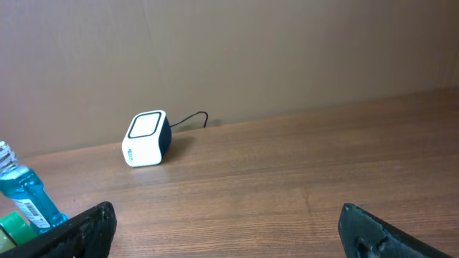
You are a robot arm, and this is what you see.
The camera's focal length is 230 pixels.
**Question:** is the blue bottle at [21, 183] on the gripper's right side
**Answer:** Nope.

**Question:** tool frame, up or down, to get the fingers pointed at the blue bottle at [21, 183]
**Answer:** Down.

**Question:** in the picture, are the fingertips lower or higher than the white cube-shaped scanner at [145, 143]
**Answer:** Lower.

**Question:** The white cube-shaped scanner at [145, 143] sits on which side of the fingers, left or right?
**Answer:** Left.

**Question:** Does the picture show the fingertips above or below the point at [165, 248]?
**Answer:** Above.

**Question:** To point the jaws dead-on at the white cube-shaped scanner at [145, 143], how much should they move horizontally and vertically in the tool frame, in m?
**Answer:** 0.178 m left, then 0.167 m down.

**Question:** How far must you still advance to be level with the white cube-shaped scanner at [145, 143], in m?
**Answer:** 0.370 m.

